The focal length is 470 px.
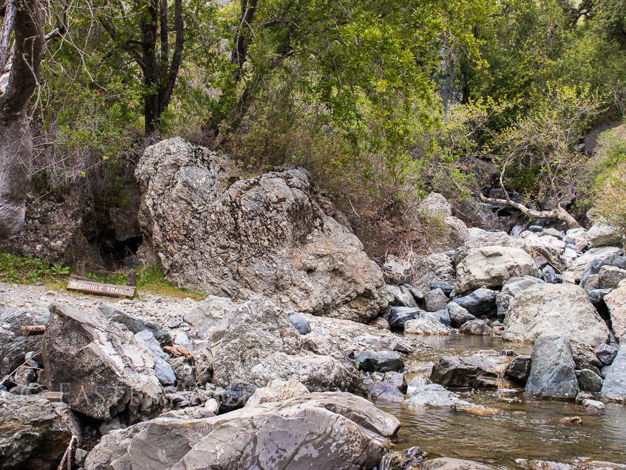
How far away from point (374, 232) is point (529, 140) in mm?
12232

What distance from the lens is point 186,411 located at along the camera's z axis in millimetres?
4628

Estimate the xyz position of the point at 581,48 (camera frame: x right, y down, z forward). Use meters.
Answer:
(14.76, -10.23, 25.89)

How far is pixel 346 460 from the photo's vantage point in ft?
12.1

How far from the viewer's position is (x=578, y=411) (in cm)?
550

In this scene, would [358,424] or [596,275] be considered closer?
[358,424]

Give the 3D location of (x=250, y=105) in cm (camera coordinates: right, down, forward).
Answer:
(-166, -343, 1248)

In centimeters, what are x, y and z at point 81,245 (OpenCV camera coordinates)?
(-533, 24, 1085)

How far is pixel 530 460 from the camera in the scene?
411cm

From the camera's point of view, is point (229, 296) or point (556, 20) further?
point (556, 20)

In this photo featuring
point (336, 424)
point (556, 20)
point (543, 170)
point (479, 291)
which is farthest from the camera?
point (556, 20)

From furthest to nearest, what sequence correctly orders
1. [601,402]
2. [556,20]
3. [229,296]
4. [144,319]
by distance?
1. [556,20]
2. [229,296]
3. [144,319]
4. [601,402]

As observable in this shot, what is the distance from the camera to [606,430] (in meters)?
4.85

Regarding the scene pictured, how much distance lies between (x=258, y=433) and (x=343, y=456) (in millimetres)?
696

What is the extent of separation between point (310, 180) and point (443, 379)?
668 centimetres

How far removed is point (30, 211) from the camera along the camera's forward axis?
33.4 ft

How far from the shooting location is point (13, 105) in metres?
4.28

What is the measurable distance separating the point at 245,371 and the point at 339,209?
27.7 feet

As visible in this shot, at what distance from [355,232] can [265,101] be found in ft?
14.9

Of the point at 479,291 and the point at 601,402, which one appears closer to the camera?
the point at 601,402

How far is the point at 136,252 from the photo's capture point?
1226 centimetres

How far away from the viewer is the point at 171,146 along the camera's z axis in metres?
10.8

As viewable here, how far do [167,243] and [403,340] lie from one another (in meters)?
5.38
